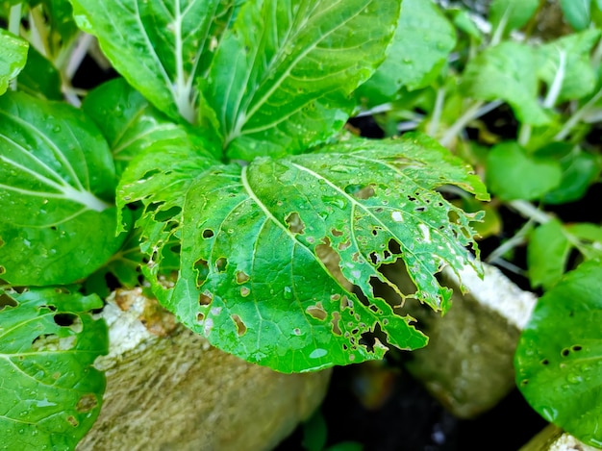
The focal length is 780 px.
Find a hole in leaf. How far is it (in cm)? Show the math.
Pixel: (332, 262)
Edge pixels: (321, 244), (348, 288)
Size in the image = √((348 - 321)² + (288 - 244)²) = 52 px
Physical size ≈ 2.7 cm
Depth = focal length · physical size / size in the image = 780 · 2.7 / 52 = 40.5 cm
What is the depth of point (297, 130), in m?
0.388
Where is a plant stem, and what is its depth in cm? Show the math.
Pixel: (556, 82)
Edge pixels: (548, 107), (565, 52)
Size in the image = √((565 - 548)² + (107 - 52)²) = 58 px
Physical size ≈ 3.7 cm
Depth = focal length · physical size / size in the image = 780 · 3.7 / 58 = 49.8 cm
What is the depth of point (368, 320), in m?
0.323
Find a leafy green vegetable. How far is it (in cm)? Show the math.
Pixel: (297, 242)
Edge pixels: (164, 300), (485, 193)
Size in the image = √((485 - 164)² + (300 - 193)²) = 338 px
Physical size ≈ 14.2 cm
Depth = focal length · physical size / size in the image = 780 · 14.2 / 338 = 32.8 cm
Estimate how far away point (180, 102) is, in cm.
41.2
